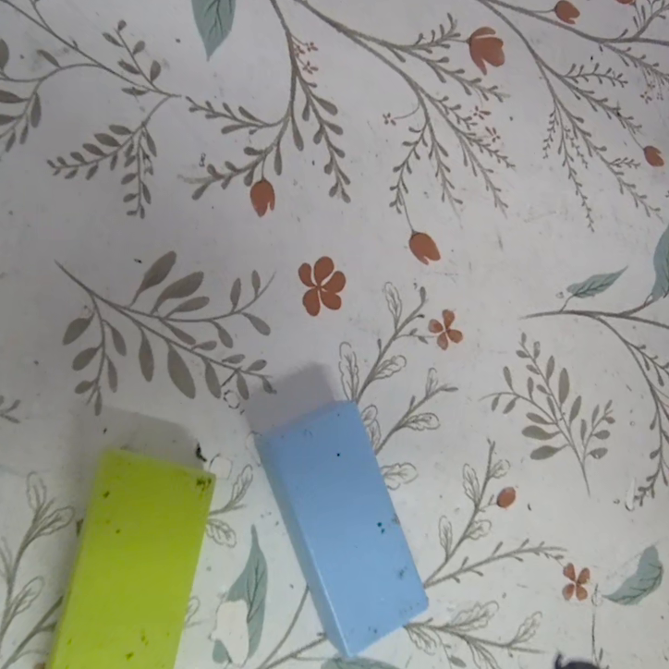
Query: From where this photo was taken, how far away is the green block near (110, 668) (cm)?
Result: ~15 cm
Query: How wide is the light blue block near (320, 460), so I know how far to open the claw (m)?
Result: ~0.03 m
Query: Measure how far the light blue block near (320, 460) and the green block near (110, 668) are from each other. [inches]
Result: ~3 in
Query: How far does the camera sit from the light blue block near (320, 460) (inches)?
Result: ~7 in
